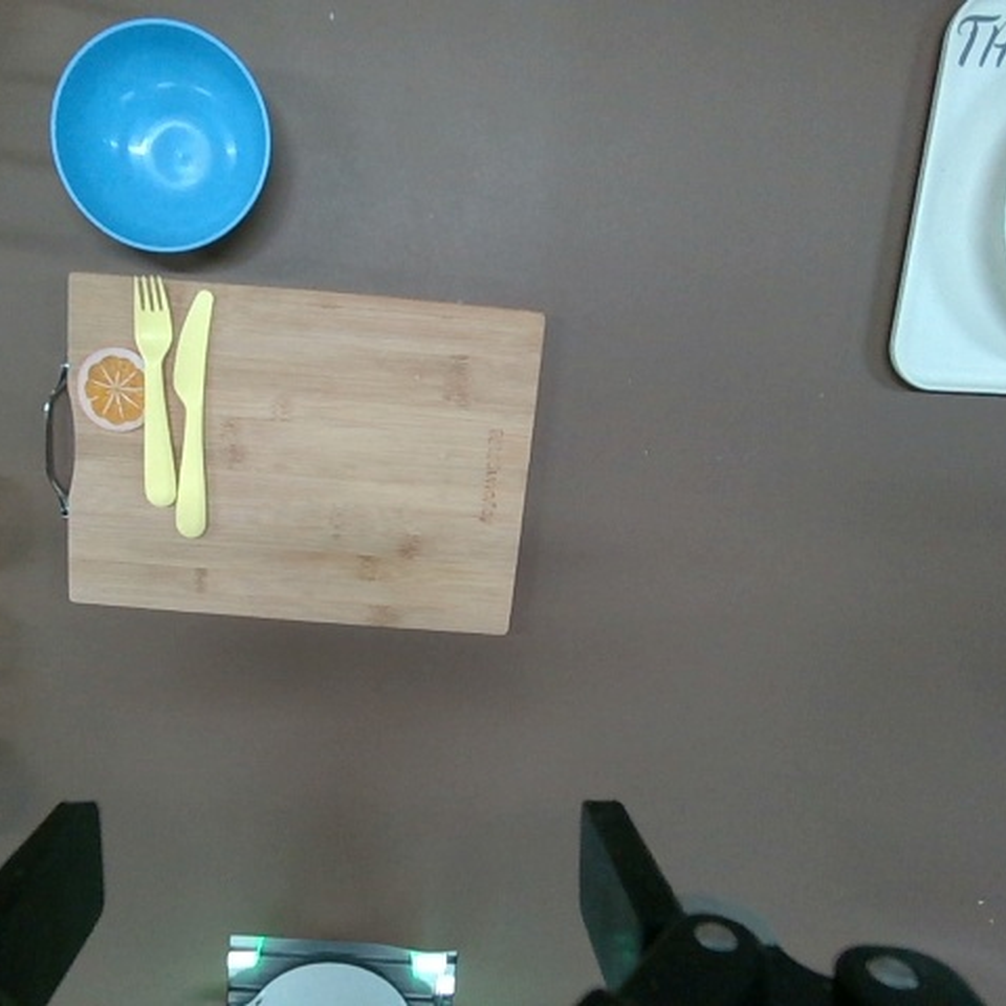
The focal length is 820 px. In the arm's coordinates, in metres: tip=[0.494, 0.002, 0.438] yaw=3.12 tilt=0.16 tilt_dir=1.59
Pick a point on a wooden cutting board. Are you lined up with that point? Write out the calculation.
Wooden cutting board: at (367, 418)
Where the gripper would land: (375, 450)
Error right in the picture ≈ -0.004 m
Error up in the picture ≈ 0.023 m
Picture right, in the arm's axes = (cos(yaw), sin(yaw)) = (cos(3.12), sin(3.12)) = (-1.000, 0.022)
Picture up, in the arm's axes = (-sin(yaw), cos(yaw)) = (-0.022, -1.000)
Move = error right * picture right + error up * picture up = -0.004 * (-1.000, 0.022) + 0.023 * (-0.022, -1.000) = (0.003, -0.023) m
New position = tip + move = (0.494, 0.002) + (0.003, -0.023) = (0.497, -0.021) m
Distance to move = sqrt(0.003^2 + (-0.023)^2) = 0.023 m
Lined up (within 0.02 m)? 0.023 >= 0.02, so no
